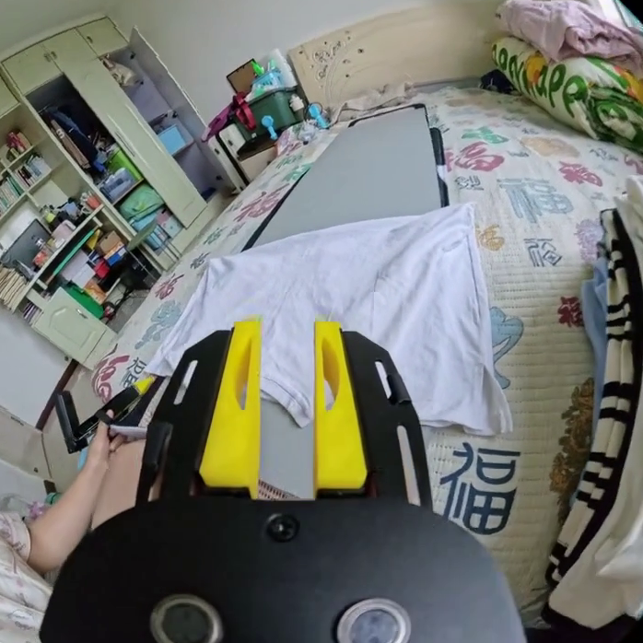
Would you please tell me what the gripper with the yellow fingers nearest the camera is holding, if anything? The gripper's jaws are open and it isn't holding anything.
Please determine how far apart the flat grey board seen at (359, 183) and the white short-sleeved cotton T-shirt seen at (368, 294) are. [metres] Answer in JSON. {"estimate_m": 0.42}
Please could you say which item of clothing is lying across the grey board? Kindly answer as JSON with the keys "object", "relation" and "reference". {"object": "white shirt", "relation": "on", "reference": "grey board"}
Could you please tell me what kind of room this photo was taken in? A bedroom
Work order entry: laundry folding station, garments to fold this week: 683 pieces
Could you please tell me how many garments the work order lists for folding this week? The work order lists 683 pieces to fold this week.
